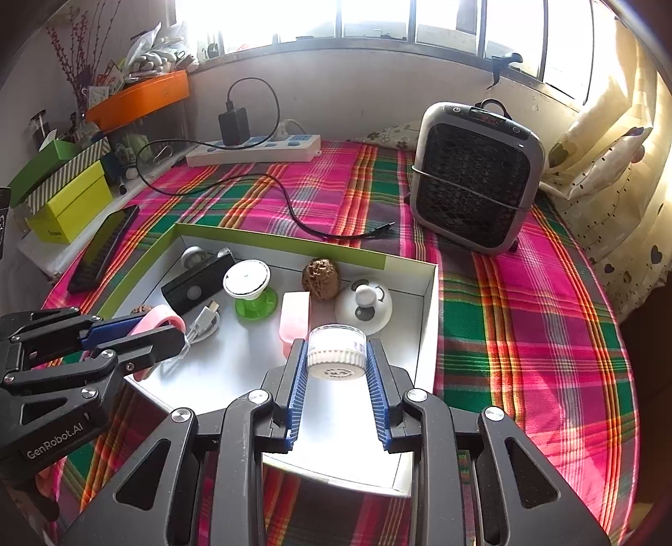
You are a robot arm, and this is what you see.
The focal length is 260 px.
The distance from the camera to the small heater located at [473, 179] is 18.4 centimeters.
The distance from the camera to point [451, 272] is 21.2 centimeters.
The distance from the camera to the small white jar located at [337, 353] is 10.3 centimeters.
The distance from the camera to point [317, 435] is 12.9 centimeters.
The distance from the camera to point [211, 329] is 17.5 centimeters.
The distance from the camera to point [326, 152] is 40.7 centimeters.
